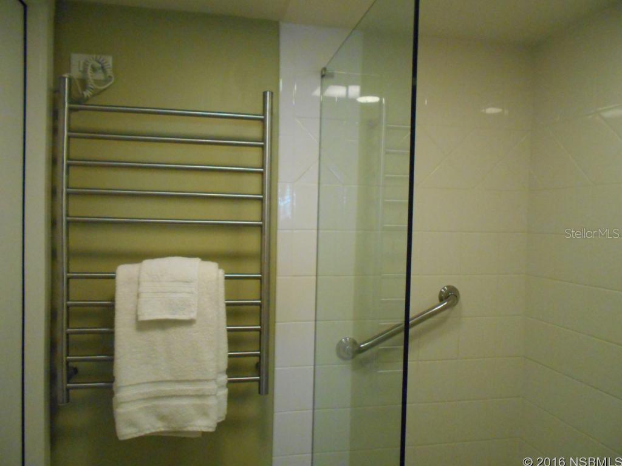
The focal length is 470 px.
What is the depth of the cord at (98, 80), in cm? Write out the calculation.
Edge pixels: (85, 55), (85, 101)
Real span ~ 13.6 cm
Apparent span = 101 - 55 = 46 px
Depth = focal length * real span / apparent span = 470 * 13.6 / 46 = 139.0 cm
